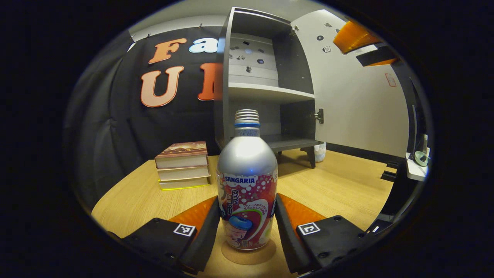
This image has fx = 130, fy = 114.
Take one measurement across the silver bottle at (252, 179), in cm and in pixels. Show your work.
Physical span ≈ 5.4 cm
Edge pixels: (217, 178), (277, 181)
Apparent span = √((277 - 217)² + (181 - 178)²) = 60 px
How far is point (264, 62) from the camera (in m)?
0.610
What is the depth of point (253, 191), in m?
0.096
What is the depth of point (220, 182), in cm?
10.6
